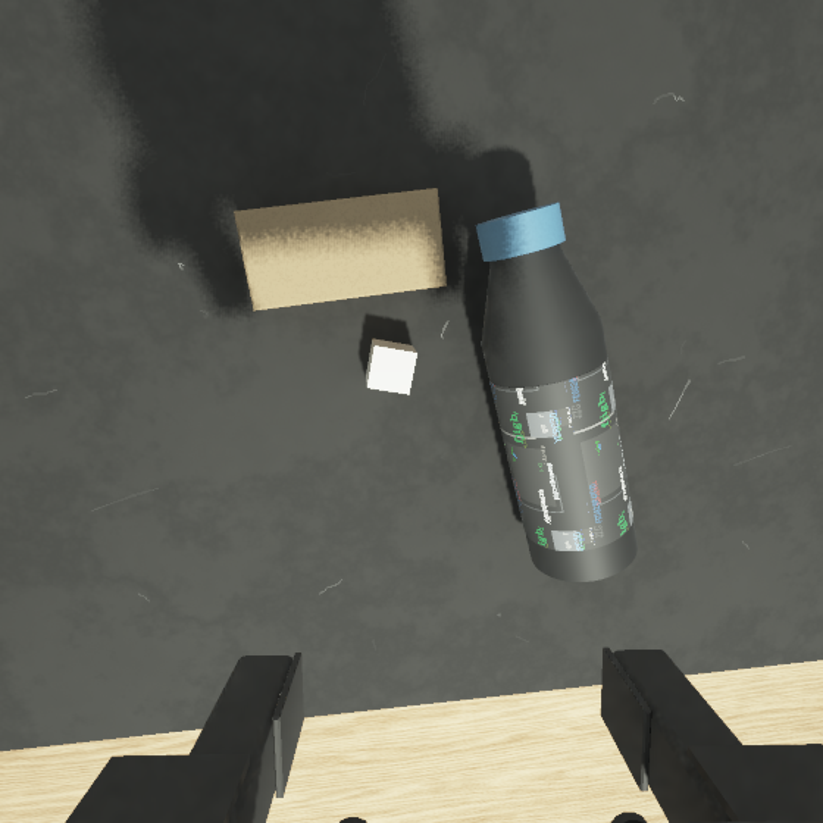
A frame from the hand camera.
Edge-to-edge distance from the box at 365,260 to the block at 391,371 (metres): 0.019
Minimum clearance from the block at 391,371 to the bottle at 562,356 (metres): 0.025
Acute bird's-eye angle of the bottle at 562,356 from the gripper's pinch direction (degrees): 75
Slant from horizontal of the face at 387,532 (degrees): 0
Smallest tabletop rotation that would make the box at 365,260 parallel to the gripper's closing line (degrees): 6
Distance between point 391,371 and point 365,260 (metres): 0.043
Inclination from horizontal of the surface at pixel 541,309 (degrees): 22
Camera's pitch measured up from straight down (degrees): 18
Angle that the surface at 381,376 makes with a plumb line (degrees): 90
